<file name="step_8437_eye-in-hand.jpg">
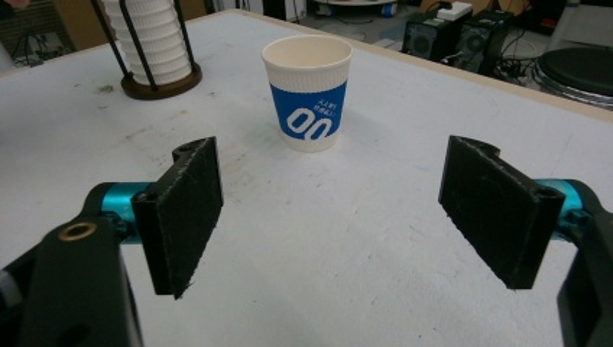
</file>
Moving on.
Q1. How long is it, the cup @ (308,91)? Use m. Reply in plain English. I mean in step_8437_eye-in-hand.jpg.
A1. close to 0.111m

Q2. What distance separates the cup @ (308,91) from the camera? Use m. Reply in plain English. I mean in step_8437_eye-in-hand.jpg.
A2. Roughly 0.262m.

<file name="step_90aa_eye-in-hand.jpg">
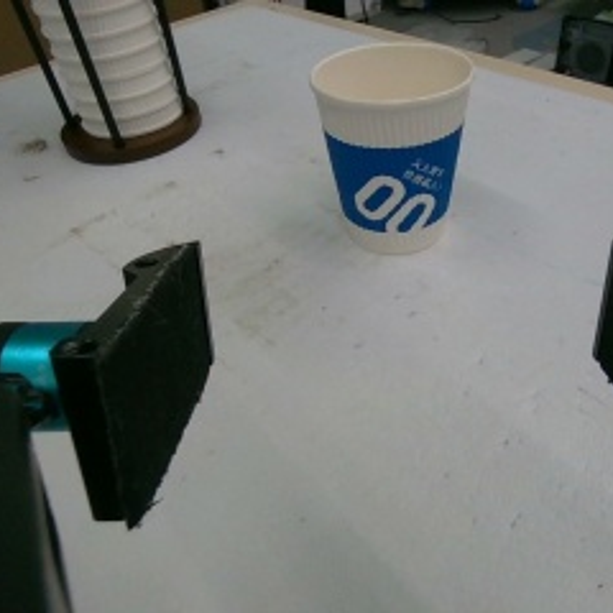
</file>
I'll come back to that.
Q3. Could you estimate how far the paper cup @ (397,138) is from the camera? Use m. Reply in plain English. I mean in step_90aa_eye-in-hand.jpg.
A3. It's 0.254m away.

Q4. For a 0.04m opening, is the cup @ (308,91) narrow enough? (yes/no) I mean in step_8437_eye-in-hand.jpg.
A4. No.

